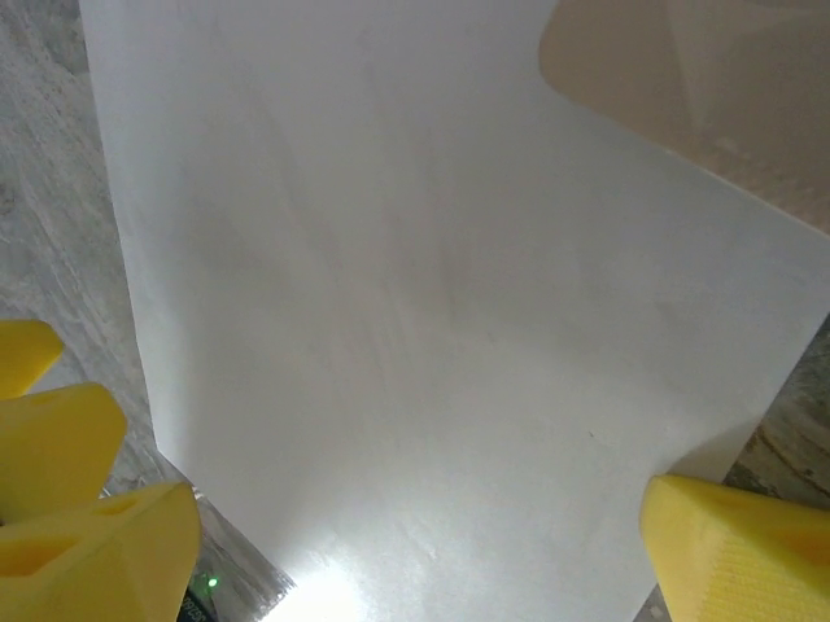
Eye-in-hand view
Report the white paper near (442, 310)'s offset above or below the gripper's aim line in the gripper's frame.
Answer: up 26 mm
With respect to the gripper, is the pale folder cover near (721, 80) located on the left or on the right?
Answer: right
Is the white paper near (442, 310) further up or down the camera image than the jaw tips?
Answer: up
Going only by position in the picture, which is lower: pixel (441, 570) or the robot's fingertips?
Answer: pixel (441, 570)
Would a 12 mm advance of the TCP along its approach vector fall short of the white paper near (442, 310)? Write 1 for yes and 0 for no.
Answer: 1
